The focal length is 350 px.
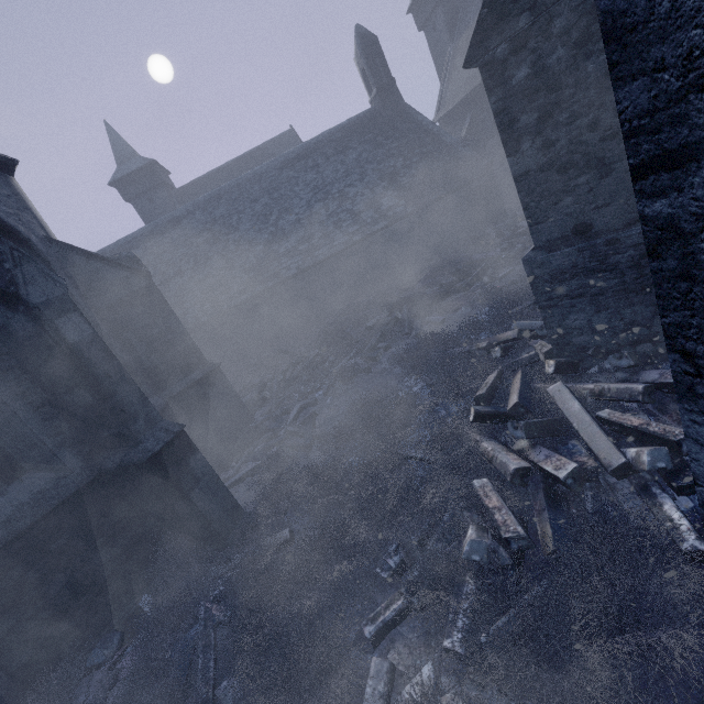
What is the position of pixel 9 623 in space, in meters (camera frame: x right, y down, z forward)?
(-4.26, 3.37, 4.38)

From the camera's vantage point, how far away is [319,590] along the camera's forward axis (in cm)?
418

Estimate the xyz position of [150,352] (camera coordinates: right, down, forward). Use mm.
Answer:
(-4493, 12, 7836)

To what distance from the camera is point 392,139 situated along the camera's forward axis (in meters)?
20.1

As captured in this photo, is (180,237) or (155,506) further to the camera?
(180,237)

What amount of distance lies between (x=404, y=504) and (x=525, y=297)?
6333 mm

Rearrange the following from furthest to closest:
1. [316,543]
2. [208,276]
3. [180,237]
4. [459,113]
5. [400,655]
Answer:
[459,113]
[180,237]
[208,276]
[316,543]
[400,655]

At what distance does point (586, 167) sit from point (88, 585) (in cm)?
846

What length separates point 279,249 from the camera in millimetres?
18188

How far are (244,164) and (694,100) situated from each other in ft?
120

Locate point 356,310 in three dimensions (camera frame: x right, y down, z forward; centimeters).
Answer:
(21, -174, 1483)

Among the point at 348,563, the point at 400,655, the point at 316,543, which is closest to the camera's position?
the point at 400,655

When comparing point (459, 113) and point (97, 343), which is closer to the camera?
point (97, 343)

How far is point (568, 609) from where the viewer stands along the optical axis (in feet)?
9.64

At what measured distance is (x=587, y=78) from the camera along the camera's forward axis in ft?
12.1

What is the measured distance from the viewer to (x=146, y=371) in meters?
7.80

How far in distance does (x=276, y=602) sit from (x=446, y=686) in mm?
2110

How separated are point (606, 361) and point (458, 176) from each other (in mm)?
15393

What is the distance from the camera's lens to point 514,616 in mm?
3094

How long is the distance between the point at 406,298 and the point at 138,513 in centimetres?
955

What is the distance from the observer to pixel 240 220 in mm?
19859

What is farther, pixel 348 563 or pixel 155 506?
pixel 155 506

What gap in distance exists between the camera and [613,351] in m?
5.01
